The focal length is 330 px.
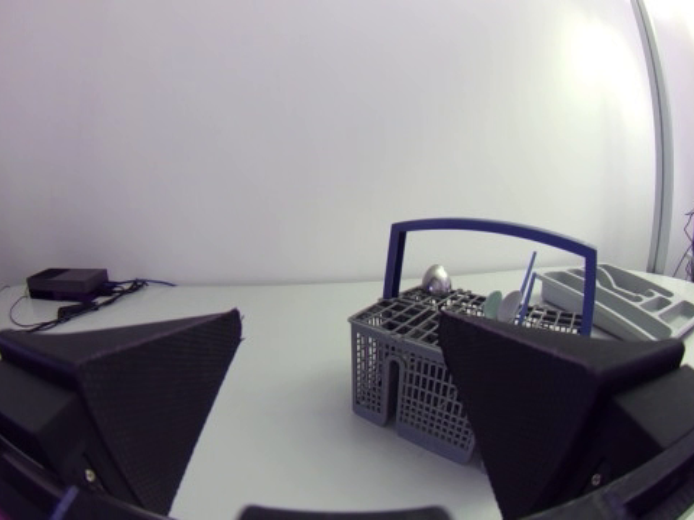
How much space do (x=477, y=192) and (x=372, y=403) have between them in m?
0.680

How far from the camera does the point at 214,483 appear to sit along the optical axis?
0.757 feet

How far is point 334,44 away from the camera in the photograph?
0.676 meters

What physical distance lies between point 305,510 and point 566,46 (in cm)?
131.6

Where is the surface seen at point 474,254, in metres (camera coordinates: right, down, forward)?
(0.356, -0.010, 0.865)

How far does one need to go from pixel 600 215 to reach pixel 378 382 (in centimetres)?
109.6

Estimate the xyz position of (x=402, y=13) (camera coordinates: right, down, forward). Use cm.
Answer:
(15.0, -64.3, 67.4)

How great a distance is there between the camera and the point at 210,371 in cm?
8.1

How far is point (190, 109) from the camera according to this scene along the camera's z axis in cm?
66.6

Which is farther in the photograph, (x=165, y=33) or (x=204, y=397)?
(x=165, y=33)

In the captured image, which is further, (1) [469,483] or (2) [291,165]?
(2) [291,165]

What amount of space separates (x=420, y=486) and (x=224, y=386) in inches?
10.69

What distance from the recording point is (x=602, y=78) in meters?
0.788

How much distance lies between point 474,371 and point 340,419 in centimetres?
29.8

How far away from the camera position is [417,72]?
720mm

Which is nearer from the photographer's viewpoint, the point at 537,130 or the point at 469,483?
the point at 469,483

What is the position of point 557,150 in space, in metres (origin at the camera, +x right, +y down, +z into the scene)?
(0.660, -0.327, 0.829)

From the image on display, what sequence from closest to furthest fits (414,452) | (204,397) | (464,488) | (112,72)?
(204,397), (464,488), (414,452), (112,72)

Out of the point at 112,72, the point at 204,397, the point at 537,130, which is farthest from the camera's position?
the point at 537,130

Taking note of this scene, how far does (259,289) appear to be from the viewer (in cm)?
76.4

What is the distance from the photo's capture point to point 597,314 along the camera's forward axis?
0.467m

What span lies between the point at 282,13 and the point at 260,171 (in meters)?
0.416

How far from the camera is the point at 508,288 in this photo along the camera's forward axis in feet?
2.407
